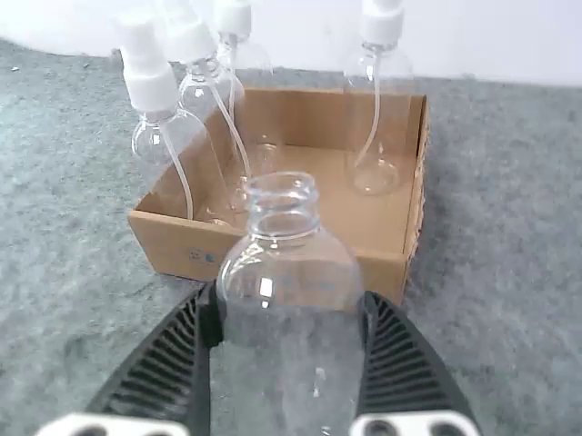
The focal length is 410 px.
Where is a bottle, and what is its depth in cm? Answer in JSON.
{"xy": [289, 282], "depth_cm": 11.6}
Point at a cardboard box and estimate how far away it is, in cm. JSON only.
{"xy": [310, 150], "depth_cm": 38.1}
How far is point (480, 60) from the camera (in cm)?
44.3
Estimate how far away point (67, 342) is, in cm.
23.1
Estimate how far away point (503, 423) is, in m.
0.190
